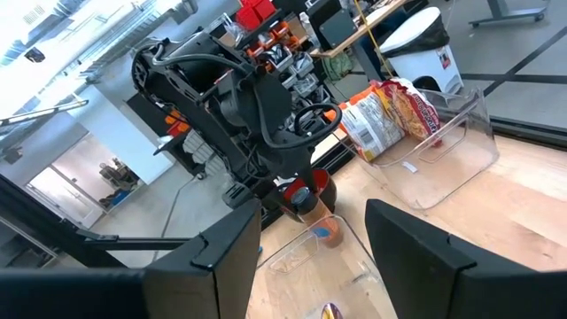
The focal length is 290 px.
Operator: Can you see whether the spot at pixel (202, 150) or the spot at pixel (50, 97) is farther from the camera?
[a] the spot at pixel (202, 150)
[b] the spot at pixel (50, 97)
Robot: b
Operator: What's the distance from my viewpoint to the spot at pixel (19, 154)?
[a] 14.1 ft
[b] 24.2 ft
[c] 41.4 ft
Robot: a
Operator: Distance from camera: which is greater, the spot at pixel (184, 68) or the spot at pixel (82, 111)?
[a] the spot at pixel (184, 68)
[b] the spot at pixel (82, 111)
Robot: b
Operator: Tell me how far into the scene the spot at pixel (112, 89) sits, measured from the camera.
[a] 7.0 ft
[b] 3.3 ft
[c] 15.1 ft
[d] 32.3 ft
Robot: c
